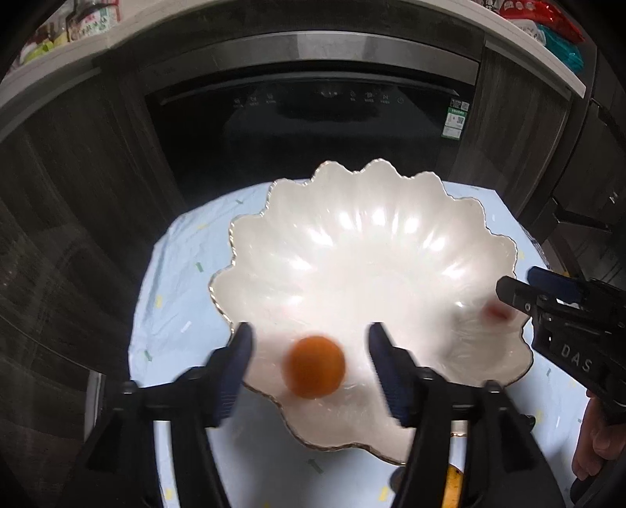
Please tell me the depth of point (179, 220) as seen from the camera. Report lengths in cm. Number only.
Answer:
30.1
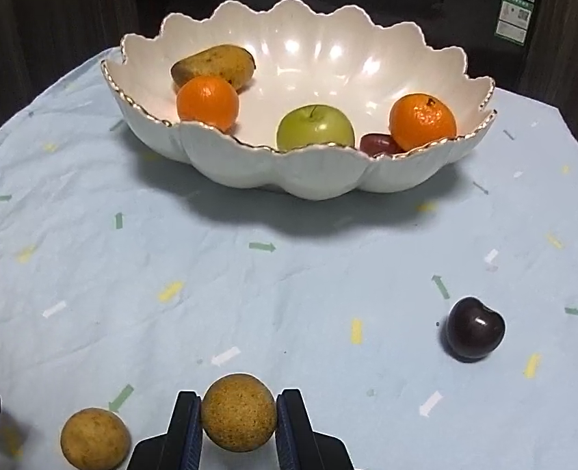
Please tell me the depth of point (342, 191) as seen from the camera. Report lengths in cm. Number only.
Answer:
22.6
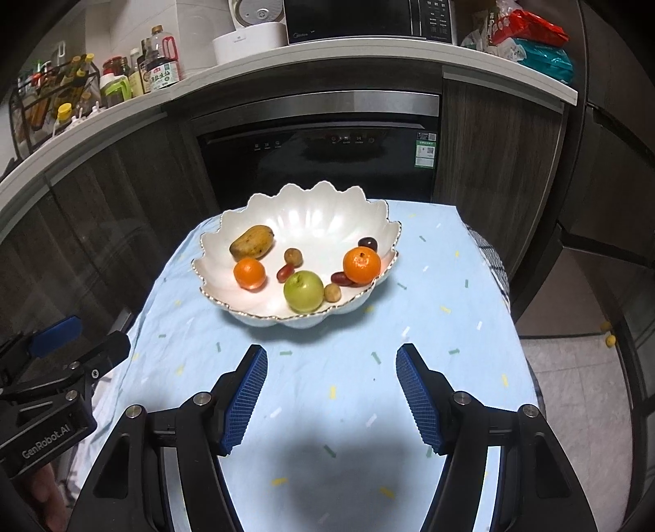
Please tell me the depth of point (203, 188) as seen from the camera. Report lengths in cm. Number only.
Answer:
63.1
